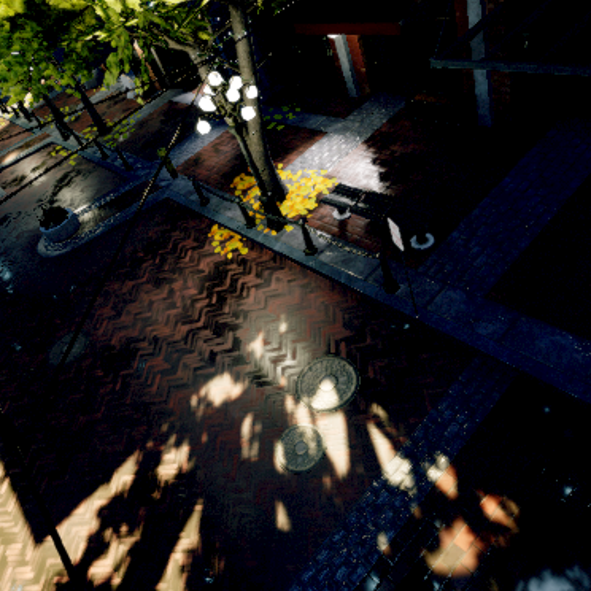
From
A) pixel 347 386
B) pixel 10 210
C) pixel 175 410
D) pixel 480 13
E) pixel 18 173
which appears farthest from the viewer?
pixel 18 173

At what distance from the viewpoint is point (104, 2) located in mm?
5596

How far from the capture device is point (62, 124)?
19.5 meters

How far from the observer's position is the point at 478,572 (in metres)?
6.15

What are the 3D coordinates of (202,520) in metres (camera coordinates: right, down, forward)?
(-1.35, 3.15, 7.47)

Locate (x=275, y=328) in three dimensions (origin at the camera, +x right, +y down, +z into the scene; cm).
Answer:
(-40, 56, 949)

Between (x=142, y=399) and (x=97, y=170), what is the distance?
10670 millimetres

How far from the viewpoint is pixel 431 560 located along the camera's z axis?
20.9 ft

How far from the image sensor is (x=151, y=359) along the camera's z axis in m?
9.90

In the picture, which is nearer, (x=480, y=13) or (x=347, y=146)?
(x=480, y=13)

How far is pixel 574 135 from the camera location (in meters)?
10.3

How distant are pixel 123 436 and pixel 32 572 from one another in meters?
2.25

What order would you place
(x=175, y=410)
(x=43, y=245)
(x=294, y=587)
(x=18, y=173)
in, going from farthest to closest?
(x=18, y=173), (x=43, y=245), (x=175, y=410), (x=294, y=587)

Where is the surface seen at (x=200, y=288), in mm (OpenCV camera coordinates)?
(-2078, -189, 10904)

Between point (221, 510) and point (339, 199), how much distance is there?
611 cm

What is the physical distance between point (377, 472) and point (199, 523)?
2.61m

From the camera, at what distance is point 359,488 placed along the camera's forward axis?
7132 mm

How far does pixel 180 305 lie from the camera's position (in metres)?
10.7

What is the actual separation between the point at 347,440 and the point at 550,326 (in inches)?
132

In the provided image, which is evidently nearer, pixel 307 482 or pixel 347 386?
pixel 307 482

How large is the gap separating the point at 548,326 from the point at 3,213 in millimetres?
17053

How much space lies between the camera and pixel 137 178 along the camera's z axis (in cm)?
1515

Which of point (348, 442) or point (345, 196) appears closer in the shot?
point (348, 442)
